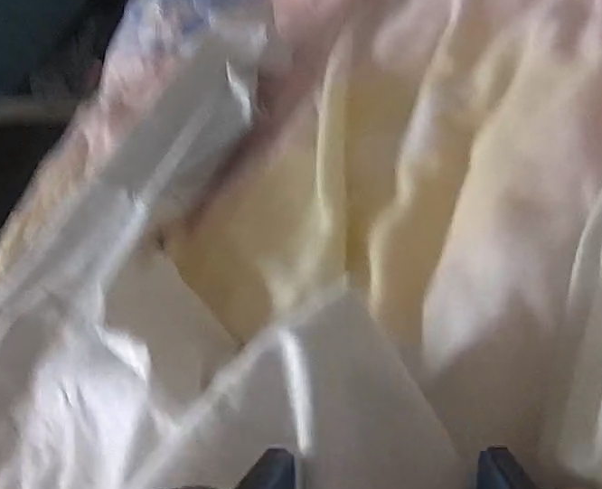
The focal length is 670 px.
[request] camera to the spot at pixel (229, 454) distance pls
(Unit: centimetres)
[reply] 16 cm
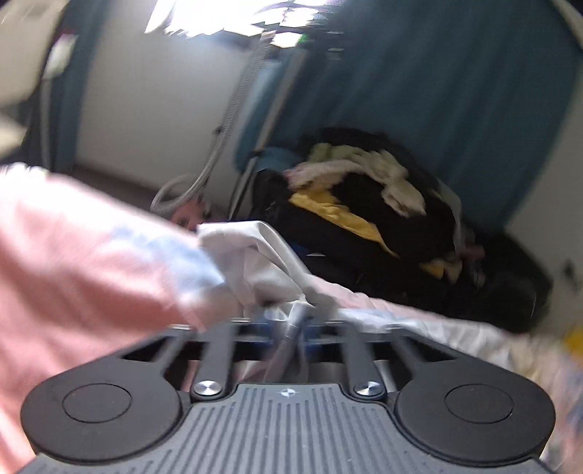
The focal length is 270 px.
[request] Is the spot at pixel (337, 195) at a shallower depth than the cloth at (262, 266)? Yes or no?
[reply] no
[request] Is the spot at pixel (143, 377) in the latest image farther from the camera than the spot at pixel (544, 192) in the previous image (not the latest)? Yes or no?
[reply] no
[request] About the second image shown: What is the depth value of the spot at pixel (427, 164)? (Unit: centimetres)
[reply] 121 cm
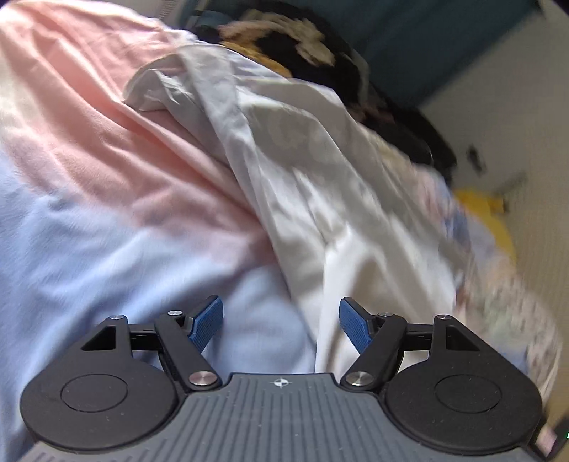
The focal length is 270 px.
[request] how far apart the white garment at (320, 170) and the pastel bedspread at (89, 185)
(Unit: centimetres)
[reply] 24 cm
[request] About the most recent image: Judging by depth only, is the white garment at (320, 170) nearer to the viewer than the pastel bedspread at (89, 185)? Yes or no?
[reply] no
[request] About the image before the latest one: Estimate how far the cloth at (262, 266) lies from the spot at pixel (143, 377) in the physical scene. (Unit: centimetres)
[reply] 11 cm
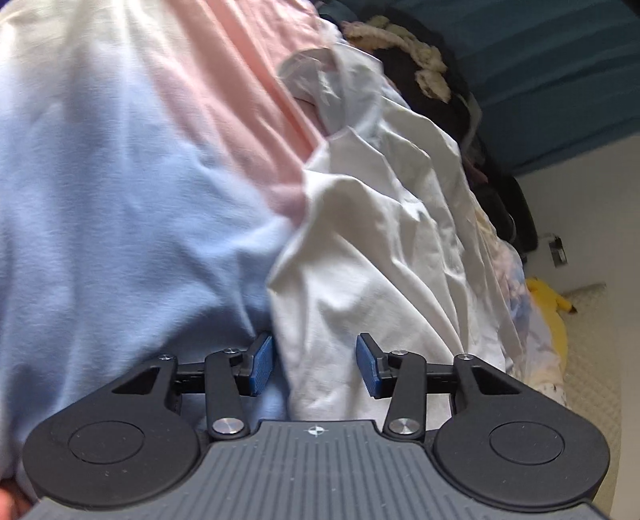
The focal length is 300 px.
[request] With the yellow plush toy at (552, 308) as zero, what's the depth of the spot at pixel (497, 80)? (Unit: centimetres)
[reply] 24 cm
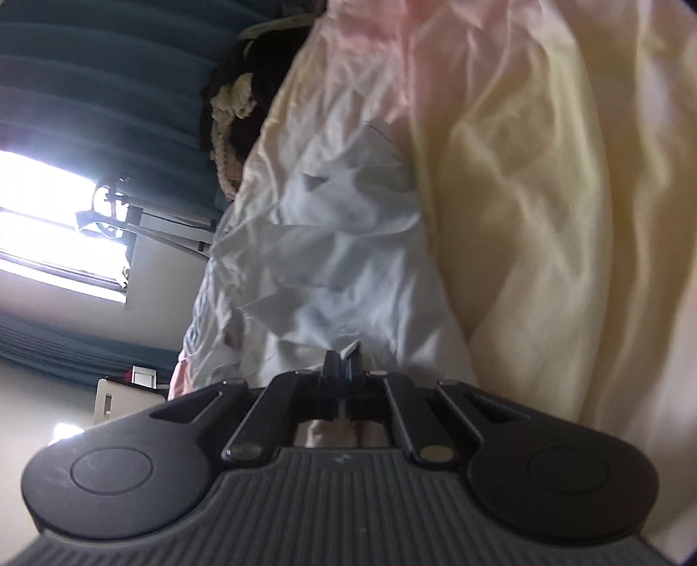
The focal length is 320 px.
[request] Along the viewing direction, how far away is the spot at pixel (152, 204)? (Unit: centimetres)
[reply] 114 cm
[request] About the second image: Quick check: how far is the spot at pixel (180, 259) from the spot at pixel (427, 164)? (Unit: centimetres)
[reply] 134 cm
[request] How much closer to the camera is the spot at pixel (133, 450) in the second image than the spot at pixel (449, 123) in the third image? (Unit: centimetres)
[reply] 143 cm
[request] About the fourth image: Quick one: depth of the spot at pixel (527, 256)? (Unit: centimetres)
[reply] 146 cm
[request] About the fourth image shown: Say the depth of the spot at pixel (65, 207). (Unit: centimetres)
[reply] 9 cm
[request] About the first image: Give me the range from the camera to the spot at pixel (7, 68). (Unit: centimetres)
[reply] 165 cm
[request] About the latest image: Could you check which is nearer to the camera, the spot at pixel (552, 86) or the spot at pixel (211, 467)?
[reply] the spot at pixel (211, 467)
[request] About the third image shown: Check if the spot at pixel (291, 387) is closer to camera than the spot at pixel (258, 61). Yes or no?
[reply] yes
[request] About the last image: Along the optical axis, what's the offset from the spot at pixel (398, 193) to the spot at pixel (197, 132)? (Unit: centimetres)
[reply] 115 cm
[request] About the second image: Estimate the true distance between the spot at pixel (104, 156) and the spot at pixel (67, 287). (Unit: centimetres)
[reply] 145 cm
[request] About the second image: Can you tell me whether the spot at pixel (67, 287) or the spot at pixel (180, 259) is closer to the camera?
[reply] the spot at pixel (67, 287)
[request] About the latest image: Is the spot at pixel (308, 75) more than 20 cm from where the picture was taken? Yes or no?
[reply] yes
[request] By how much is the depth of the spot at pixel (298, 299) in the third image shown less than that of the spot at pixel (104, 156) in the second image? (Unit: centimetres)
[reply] 98 cm
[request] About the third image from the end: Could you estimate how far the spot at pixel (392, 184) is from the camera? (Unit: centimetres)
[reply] 41 cm
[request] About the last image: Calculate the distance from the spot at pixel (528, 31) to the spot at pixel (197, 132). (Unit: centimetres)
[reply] 153 cm
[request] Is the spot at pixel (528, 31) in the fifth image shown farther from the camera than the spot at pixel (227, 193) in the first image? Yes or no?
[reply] no
